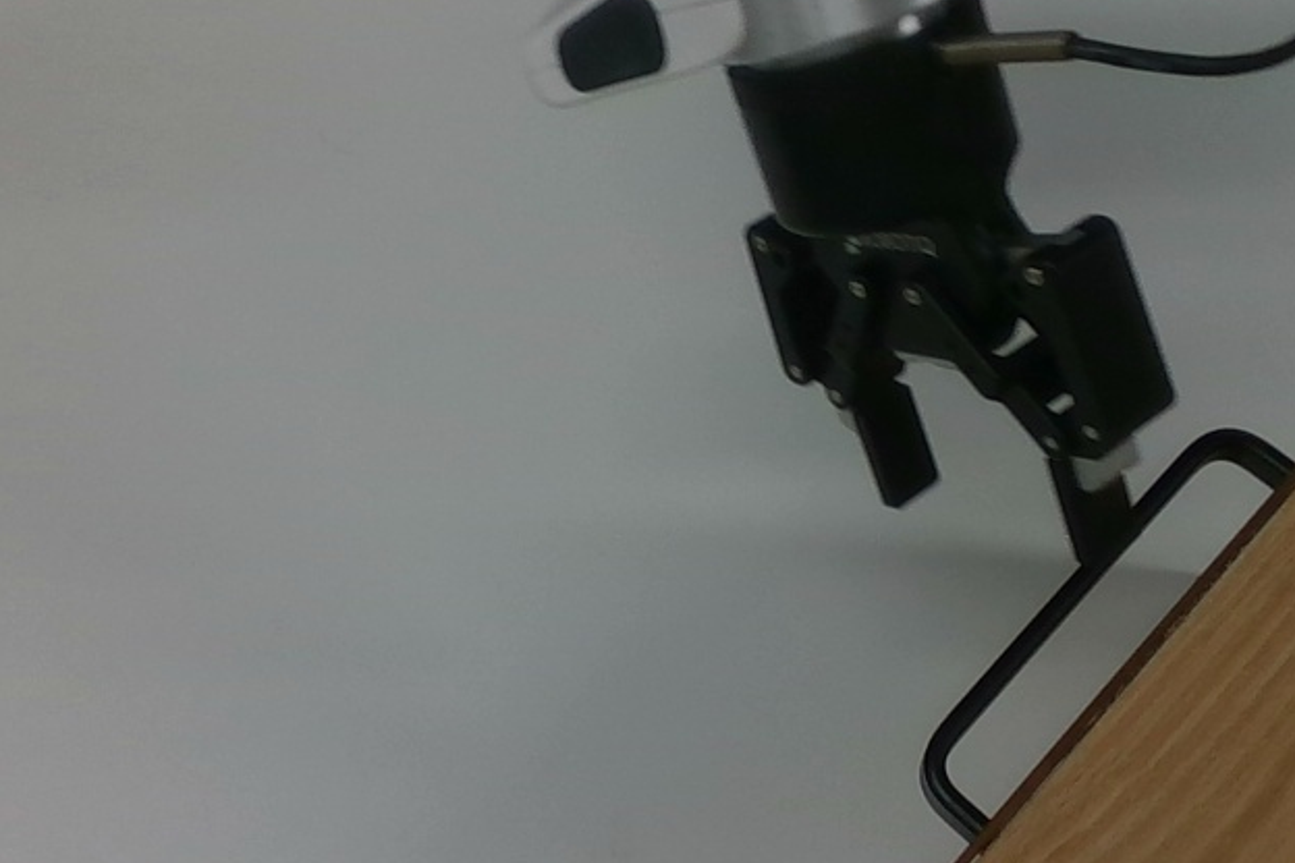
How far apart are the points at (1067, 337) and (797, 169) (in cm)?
8.7
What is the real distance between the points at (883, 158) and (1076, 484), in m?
0.110
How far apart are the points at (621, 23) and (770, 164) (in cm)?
5.8
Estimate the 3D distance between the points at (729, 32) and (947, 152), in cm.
6.8
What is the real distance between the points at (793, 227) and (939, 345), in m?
0.054
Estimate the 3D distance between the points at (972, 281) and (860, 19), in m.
0.082
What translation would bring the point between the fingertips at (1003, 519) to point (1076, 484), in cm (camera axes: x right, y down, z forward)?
1.2, -1.3, -5.3
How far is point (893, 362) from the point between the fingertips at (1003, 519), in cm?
6.3
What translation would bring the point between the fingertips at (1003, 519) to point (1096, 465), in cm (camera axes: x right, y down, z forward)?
1.7, -1.9, -5.9
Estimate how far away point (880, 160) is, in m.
0.498
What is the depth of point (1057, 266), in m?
0.485
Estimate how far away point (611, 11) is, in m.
0.495
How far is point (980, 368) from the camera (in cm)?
52.2
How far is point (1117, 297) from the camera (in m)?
0.496
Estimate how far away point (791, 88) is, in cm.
49.7
